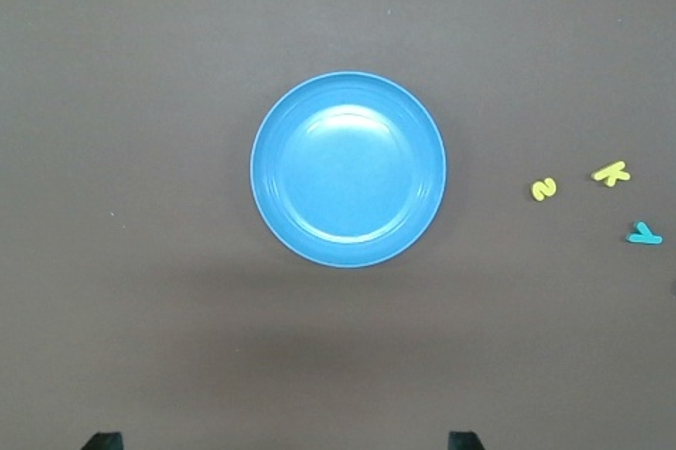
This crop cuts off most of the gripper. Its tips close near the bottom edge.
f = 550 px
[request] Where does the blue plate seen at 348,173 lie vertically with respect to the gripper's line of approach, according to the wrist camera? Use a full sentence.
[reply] For the arm to point straight at the blue plate seen at 348,173, its up/down shift in the gripper's own frame is 0.092 meters up.
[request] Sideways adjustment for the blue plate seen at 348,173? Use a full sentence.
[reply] I need to move sideways to line up with the blue plate seen at 348,173, and the move is 0.036 meters right.
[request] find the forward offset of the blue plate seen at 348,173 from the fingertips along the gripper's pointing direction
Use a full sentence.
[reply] Depth-wise, along the approach, the blue plate seen at 348,173 lies in front of the fingers by 0.415 meters.
